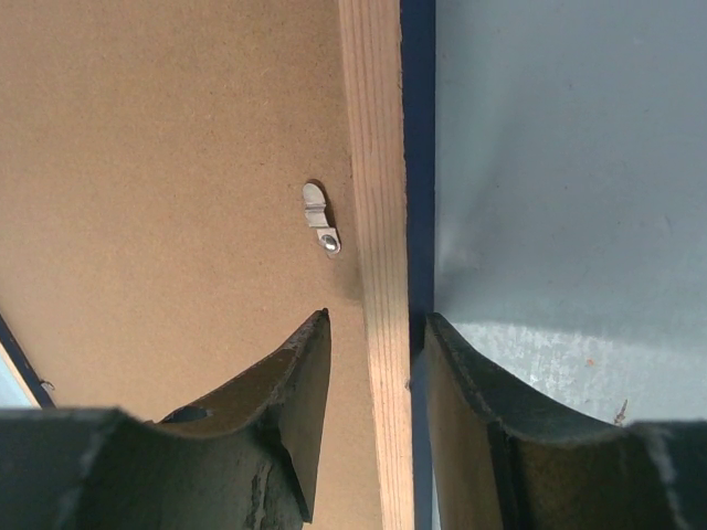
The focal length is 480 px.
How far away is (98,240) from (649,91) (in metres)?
0.225

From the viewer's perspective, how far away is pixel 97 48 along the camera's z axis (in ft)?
0.546

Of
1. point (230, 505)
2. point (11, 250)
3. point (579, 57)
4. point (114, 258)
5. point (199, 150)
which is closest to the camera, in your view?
point (230, 505)

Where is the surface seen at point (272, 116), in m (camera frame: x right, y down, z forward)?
(-0.023, -0.043, 0.139)

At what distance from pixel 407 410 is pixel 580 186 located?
87mm

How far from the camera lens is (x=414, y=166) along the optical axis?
119 mm

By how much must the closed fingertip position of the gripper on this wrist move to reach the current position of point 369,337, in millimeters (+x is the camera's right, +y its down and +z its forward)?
(-2, 6, 1)

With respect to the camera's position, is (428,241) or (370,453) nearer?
(428,241)

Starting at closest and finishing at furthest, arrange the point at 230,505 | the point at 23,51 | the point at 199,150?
the point at 230,505
the point at 199,150
the point at 23,51

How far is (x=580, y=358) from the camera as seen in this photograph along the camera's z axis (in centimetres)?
13.3

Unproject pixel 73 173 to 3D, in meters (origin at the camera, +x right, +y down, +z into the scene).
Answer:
(-0.121, -0.039, 0.212)

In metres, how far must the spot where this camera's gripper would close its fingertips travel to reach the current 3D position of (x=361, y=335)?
0.016

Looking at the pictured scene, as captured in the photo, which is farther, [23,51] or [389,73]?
[23,51]

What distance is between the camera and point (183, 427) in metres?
0.068

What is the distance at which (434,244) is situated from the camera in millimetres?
140

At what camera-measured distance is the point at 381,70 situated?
0.109m

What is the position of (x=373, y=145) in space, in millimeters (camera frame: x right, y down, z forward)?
(5, -30, 119)

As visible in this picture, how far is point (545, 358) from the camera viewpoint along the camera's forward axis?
140 millimetres

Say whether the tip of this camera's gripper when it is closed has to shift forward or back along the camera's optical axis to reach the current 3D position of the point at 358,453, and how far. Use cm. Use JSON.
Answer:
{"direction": "forward", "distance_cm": 4.9}

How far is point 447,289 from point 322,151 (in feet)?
0.184

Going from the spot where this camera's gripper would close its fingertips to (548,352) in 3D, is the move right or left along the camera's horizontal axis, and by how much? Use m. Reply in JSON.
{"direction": "right", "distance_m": 0.051}

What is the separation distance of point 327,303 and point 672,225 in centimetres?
10.5

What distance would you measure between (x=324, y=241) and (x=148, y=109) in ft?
0.256

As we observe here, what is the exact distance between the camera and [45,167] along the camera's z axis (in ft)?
0.726

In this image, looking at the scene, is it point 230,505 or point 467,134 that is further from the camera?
point 467,134

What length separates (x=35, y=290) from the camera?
0.297 meters
